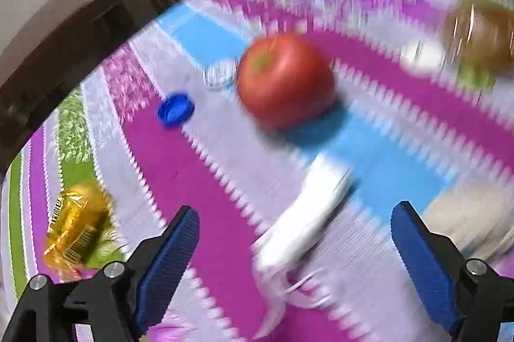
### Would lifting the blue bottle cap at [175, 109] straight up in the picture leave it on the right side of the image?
no

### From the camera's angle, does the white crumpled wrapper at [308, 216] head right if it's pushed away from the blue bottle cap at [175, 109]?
yes

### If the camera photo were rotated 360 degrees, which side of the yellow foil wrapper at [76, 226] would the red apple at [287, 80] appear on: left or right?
right

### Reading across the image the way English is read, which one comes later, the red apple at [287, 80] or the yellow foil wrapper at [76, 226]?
the red apple

